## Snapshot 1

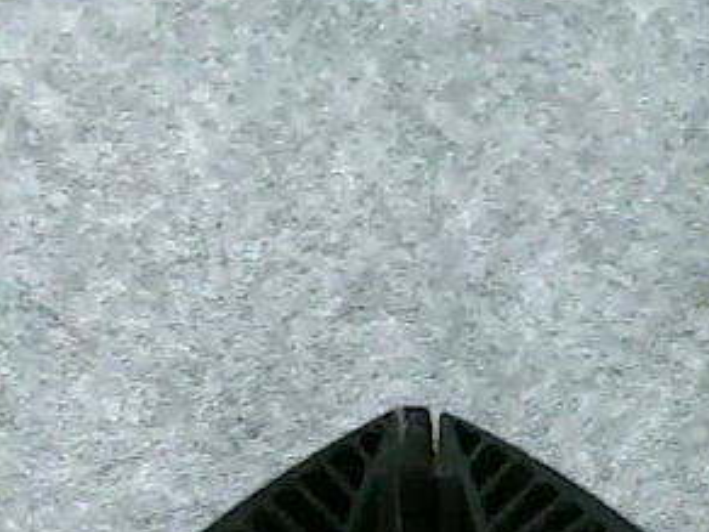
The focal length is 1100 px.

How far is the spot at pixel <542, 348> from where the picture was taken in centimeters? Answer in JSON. {"value_cm": 20.0}
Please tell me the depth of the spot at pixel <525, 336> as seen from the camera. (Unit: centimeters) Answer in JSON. {"value_cm": 20.0}
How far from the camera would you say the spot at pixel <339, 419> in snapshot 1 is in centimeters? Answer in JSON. {"value_cm": 21.0}
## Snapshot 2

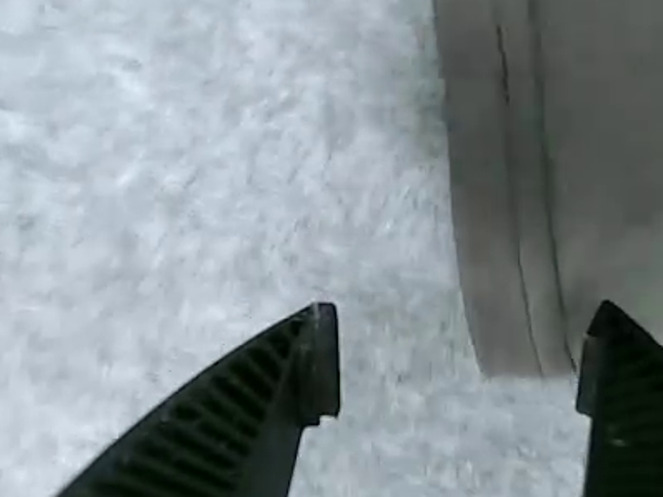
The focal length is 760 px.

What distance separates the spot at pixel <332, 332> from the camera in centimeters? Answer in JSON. {"value_cm": 12.8}
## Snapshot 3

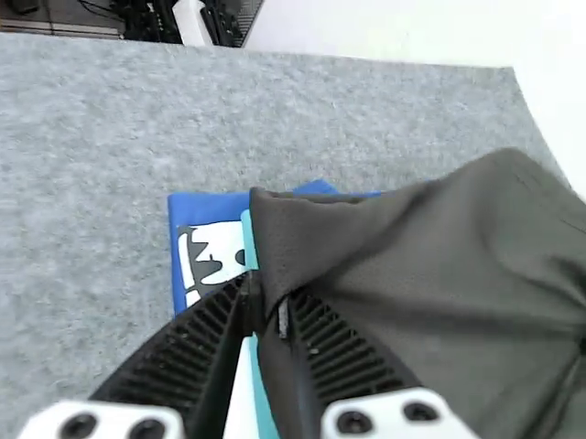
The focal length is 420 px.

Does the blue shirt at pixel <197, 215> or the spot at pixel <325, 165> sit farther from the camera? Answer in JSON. {"value": "spot at pixel <325, 165>"}
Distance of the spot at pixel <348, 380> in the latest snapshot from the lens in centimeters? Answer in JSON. {"value_cm": 8.3}
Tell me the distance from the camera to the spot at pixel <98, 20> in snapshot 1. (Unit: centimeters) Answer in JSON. {"value_cm": 19.3}
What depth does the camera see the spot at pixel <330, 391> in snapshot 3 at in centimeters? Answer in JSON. {"value_cm": 8.1}
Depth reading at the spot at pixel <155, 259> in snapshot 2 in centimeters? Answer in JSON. {"value_cm": 15.3}
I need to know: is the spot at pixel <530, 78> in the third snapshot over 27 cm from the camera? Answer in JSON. {"value": true}
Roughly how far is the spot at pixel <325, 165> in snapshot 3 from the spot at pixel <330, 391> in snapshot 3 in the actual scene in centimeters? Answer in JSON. {"value_cm": 27.7}
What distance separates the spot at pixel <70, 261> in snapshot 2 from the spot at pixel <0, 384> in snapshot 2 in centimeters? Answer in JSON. {"value_cm": 3.8}
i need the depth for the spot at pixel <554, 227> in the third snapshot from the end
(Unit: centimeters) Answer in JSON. {"value_cm": 19.4}
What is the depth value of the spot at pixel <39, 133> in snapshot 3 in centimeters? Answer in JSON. {"value_cm": 28.1}
